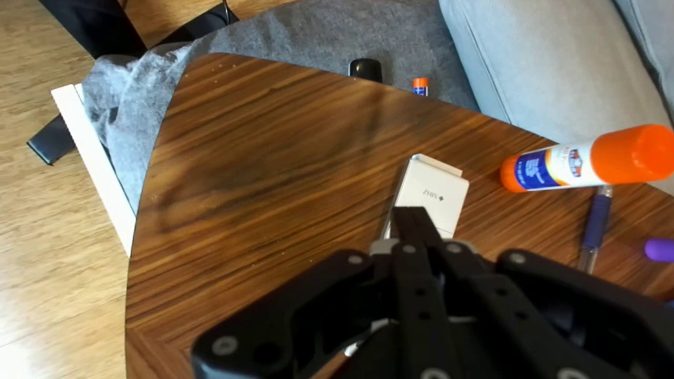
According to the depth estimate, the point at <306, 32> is 77.2 centimeters from the camera.
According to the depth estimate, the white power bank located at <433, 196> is 25.1 centimeters from the camera.
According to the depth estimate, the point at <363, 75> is 72.6 centimeters from the camera.
